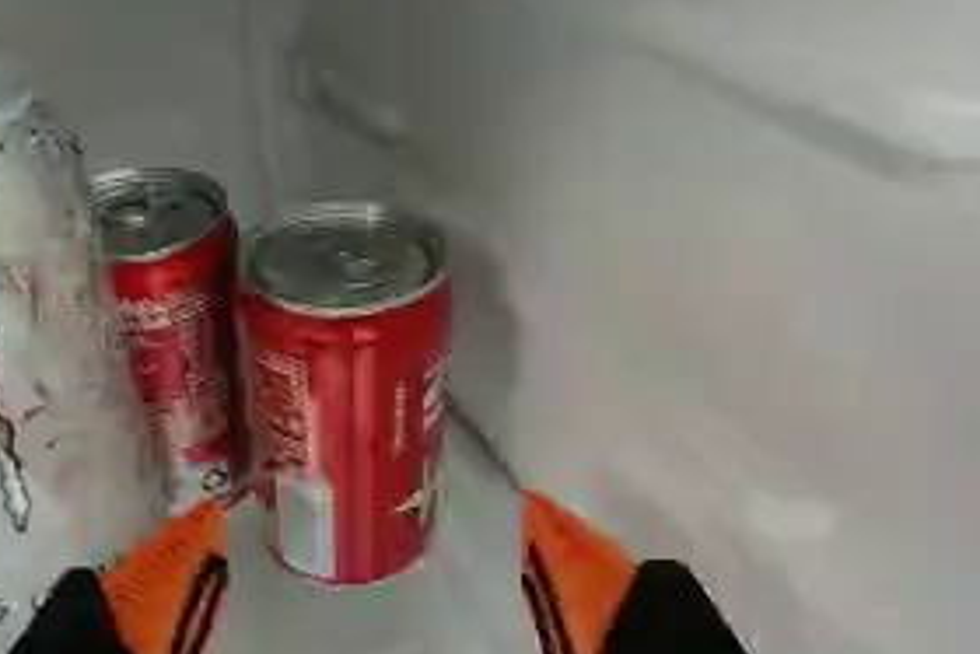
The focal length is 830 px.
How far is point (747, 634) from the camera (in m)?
0.206
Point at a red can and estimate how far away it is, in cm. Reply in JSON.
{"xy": [344, 313], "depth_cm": 19.8}
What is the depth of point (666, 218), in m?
0.187
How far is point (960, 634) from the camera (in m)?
0.153
